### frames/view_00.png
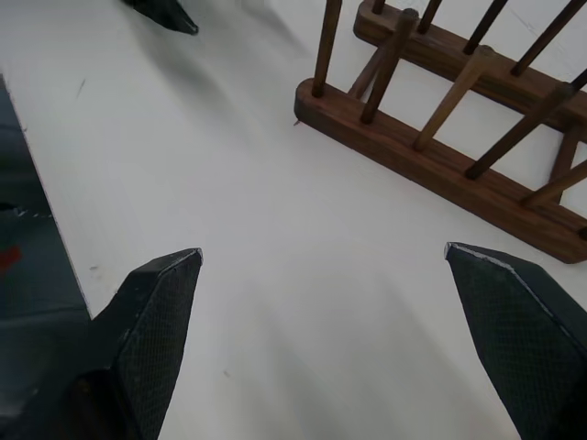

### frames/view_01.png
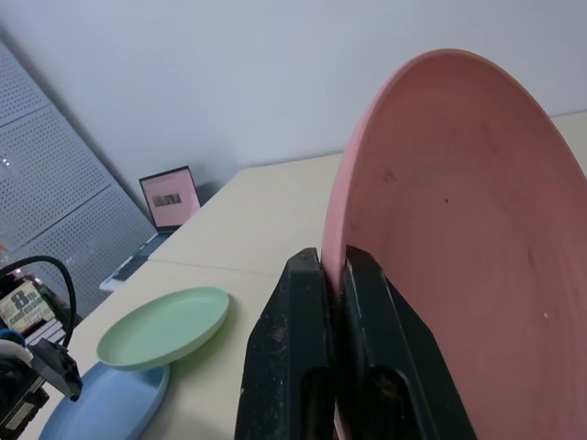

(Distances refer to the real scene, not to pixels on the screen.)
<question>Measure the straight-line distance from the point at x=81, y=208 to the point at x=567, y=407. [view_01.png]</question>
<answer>1433mm</answer>
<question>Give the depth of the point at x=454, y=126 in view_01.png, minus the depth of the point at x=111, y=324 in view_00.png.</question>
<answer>93mm</answer>
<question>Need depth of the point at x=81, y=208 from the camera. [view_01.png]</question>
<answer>1291mm</answer>
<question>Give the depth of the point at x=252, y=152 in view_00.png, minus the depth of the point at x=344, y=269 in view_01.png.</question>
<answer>161mm</answer>
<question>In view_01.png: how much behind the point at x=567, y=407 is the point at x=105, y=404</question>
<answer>315mm</answer>
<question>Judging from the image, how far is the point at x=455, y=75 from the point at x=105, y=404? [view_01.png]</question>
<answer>528mm</answer>
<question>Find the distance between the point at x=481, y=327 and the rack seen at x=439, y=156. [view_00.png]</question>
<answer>166mm</answer>
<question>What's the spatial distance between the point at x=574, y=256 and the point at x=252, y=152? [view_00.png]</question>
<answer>208mm</answer>
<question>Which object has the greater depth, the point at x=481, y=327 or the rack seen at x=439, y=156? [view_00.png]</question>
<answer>the rack seen at x=439, y=156</answer>
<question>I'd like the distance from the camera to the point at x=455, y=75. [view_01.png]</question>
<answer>146mm</answer>
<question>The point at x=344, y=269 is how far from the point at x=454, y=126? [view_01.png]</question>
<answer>111mm</answer>
